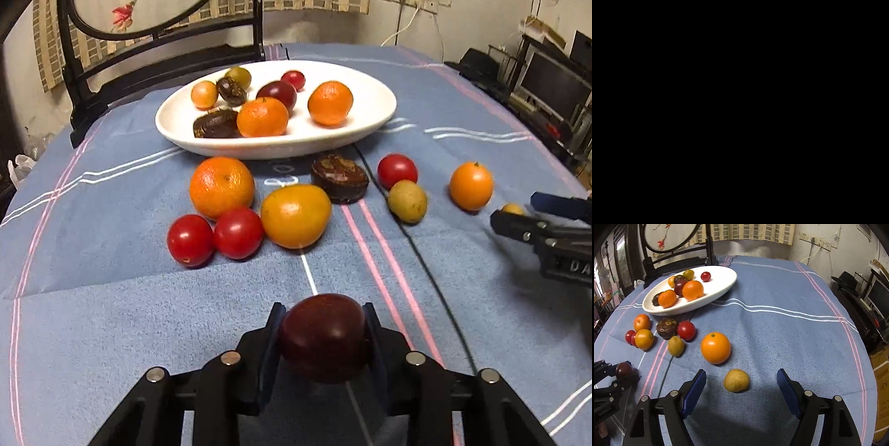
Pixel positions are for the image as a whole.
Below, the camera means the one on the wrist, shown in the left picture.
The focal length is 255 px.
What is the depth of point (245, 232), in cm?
13.6
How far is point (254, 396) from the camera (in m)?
0.063
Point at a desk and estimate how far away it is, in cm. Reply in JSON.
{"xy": [119, 307], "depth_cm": 11.9}
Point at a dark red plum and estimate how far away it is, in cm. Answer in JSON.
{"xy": [324, 336], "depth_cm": 8.7}
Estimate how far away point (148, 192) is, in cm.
17.4
